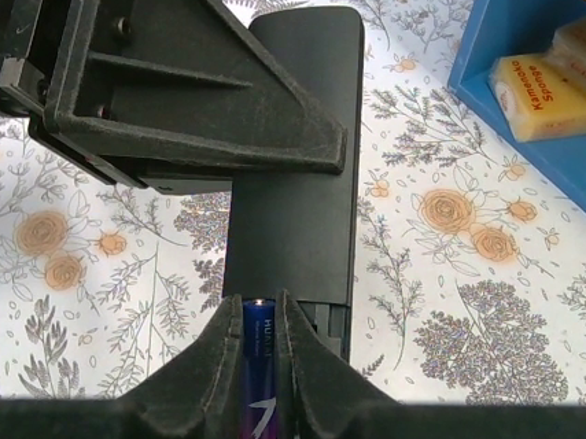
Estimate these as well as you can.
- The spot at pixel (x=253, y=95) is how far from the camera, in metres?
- It's roughly 0.161 m from the lens.
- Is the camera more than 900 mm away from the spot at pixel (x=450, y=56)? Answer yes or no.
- No
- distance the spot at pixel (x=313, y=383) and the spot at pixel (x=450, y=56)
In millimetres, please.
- Estimated: 467 mm.
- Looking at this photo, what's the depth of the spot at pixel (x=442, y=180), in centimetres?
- Somewhere near 42.3 cm.
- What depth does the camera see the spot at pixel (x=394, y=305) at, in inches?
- It's 14.4 in away.
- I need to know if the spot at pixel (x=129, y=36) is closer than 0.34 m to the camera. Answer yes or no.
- Yes
